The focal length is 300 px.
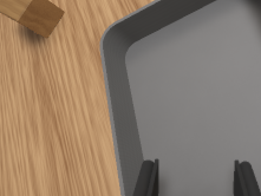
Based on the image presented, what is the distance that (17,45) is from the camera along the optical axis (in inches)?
10.85

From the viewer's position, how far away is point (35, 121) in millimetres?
233

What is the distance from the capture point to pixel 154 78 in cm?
18.2

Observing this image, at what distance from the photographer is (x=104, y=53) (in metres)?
0.180

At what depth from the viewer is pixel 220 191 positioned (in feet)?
0.464

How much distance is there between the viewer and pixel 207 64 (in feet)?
0.539

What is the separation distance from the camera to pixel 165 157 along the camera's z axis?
16.3cm
